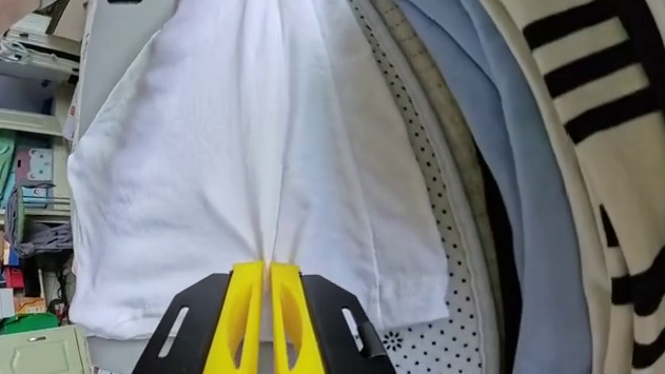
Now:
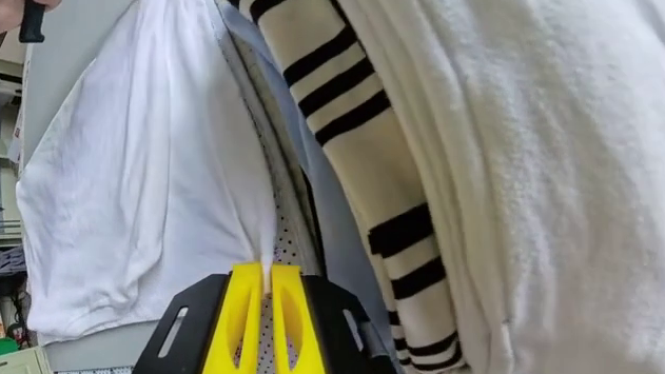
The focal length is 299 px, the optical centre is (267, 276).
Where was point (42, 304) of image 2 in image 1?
[88, 295]
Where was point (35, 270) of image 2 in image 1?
[83, 253]
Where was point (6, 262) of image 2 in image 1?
[54, 239]
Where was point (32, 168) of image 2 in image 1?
[87, 140]
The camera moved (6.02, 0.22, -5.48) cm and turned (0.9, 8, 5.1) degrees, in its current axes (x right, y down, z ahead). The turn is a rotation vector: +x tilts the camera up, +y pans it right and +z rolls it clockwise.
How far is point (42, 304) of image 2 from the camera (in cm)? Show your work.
Same point in image 1: (88, 295)
Lens distortion: too large to triangulate
Depth ≈ 39.4 cm
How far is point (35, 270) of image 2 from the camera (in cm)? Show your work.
Same point in image 1: (83, 253)
Lens distortion: too large to triangulate
Depth ≈ 41.7 cm
